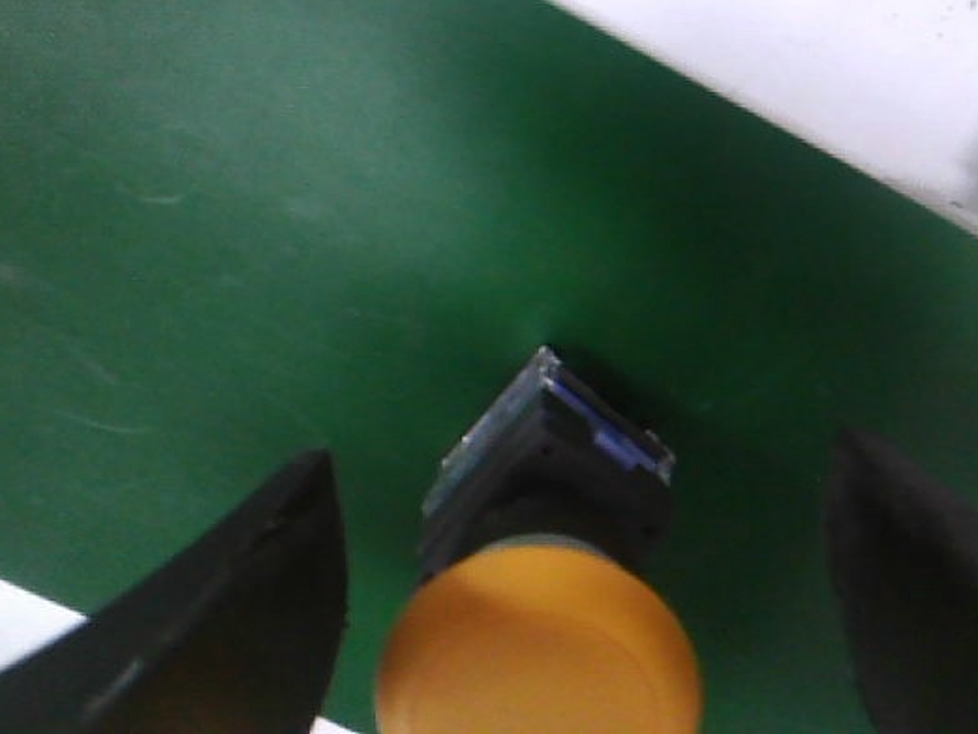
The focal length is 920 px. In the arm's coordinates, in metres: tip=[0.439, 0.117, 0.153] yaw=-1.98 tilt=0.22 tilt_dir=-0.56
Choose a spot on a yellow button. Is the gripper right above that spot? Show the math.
Yellow button: at (528, 639)
Where the gripper would land: (597, 515)
Offset right in the picture ≈ -0.008 m
Offset up in the picture ≈ -0.007 m
Picture right, in the arm's axes = (cos(yaw), sin(yaw)) = (cos(-1.98), sin(-1.98)) = (-0.398, -0.917)
Picture up, in the arm's axes = (-sin(yaw), cos(yaw)) = (0.917, -0.398)
Move = offset right × picture right + offset up × picture up = -0.008 × (-0.398, -0.917) + (-0.007) × (0.917, -0.398) = (-0.003, 0.010) m
Goal = tip + move = (0.439, 0.117) + (-0.003, 0.010) = (0.436, 0.127) m
Length of the move = √((-0.003)² + 0.010²) = 0.010 m
Lined up (within 0.02 m)? 0.010 < 0.02, so yes
